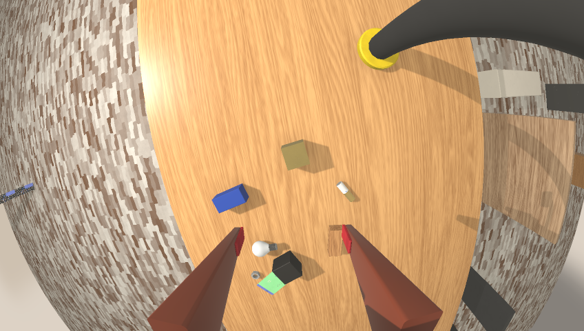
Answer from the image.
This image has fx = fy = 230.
In three-dimensional space, how far apart are the card at (x=270, y=283) and the cube at (x=295, y=154)? Roughly is fine.
Answer: Somewhere around 14 inches.
Quick one: depth of the battery at (x=346, y=192)? Roughly is fine.
Answer: It's 19 inches away.
Estimate how far from the lens the cube at (x=295, y=154) is. Roughly is fine.
Answer: Depth: 17 inches.
In terms of distance to the camera, which is greater: the box at (x=231, y=198) or the nut at (x=255, y=273)?
Answer: The nut, I'd say.
From the camera's viewpoint, is the block at (x=335, y=240) closer in than the surface at (x=91, y=132)? (yes/no)
Answer: yes
how far away is the bulb at (x=263, y=248) from the camera in this shot
Roughly is fine.
Answer: The camera is 19 inches from the bulb at (x=263, y=248).
The bulb at (x=263, y=248) is how far from the surface at (x=91, y=132)? Roughly is fine.
Answer: About 70 inches, straight-line.
Estimate the camera's range to the card at (x=270, y=283). Roughly is fine.
Answer: Approximately 22 inches.
